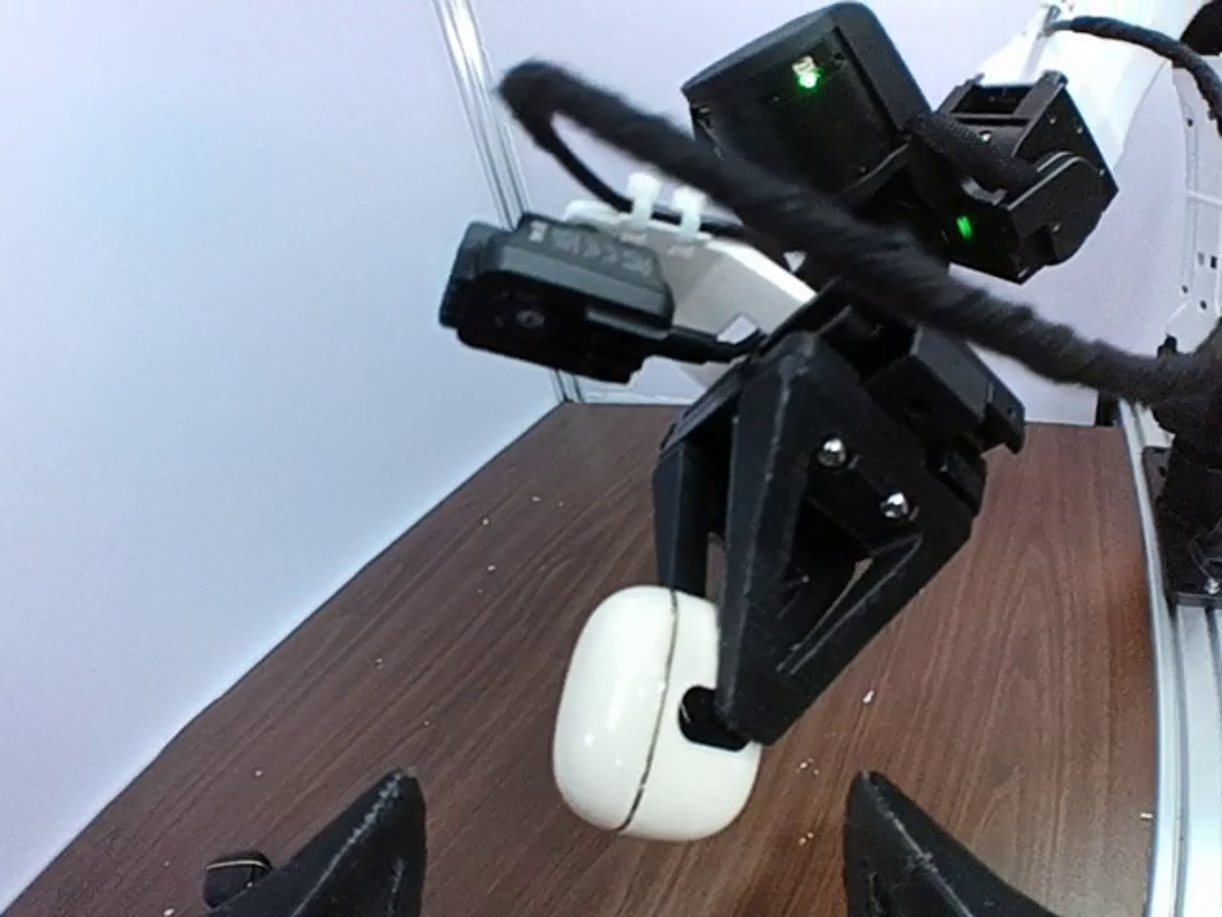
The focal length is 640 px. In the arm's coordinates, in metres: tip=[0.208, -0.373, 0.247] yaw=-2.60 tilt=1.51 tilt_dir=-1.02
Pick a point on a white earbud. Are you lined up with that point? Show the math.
White earbud: at (646, 765)
Going straight down, the gripper lands: below the picture
Error right in the picture ≈ 0.000 m
Error up in the picture ≈ 0.017 m
Picture right, in the arm's axes = (cos(yaw), sin(yaw)) = (cos(-2.60), sin(-2.60)) = (-0.857, -0.516)
Picture up, in the arm's axes = (-sin(yaw), cos(yaw)) = (0.516, -0.857)
Move = error right * picture right + error up * picture up = 0.000 * (-0.857, -0.516) + 0.017 * (0.516, -0.857) = (0.009, -0.015) m
New position = tip + move = (0.208, -0.373) + (0.009, -0.015) = (0.217, -0.388) m
Length of the move = sqrt(0.009^2 + (-0.015)^2) = 0.017 m
Lined up (within 0.02 m)? 0.017 < 0.02, so yes
